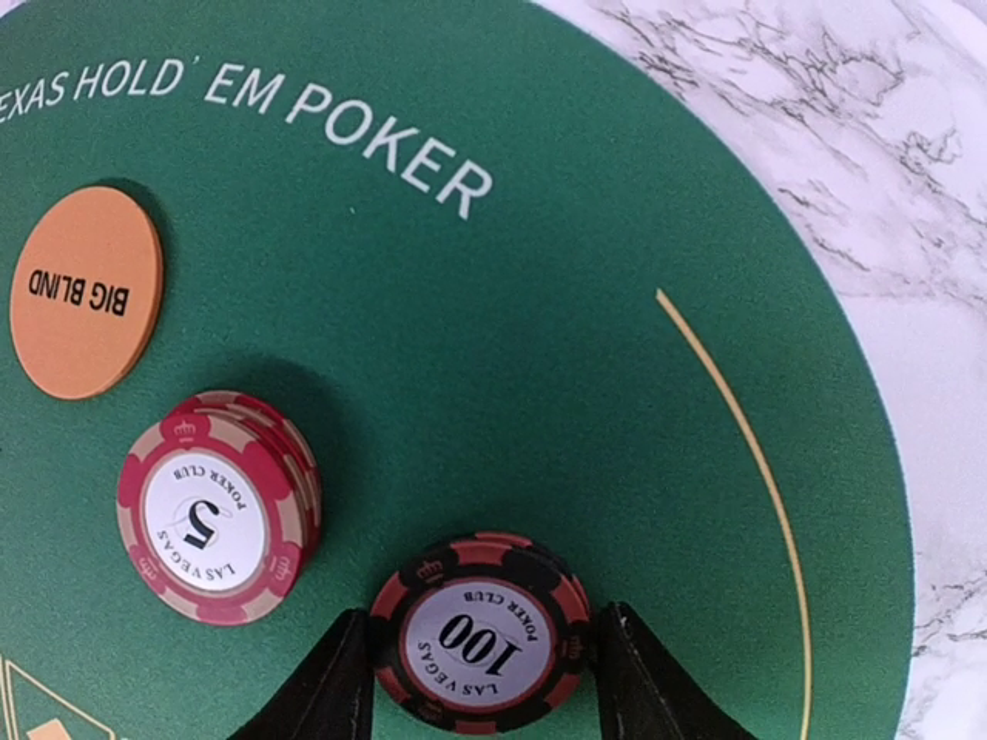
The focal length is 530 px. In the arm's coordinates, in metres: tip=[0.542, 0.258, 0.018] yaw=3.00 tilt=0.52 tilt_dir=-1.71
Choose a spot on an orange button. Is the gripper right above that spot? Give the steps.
Orange button: pixel (90, 269)
Spot straight below the gripper: (486, 635)
Error right in the image: about -0.087 m
Error up in the image: about 0.074 m
Image right, in the arm's axes = (cos(yaw), sin(yaw)) = (cos(3.00), sin(3.00)) = (-0.990, 0.141)
Image up, in the arm's axes = (-sin(yaw), cos(yaw)) = (-0.141, -0.990)
Move = error right * image right + error up * image up = -0.087 * (-0.990, 0.141) + 0.074 * (-0.141, -0.990) = (0.076, -0.086) m
Target = tip + move = (0.542, 0.258) + (0.076, -0.086) = (0.618, 0.172) m
Length of the move = sqrt(0.076^2 + (-0.086)^2) = 0.115 m
Lined up (within 0.02 m)? 0.115 >= 0.02, so no
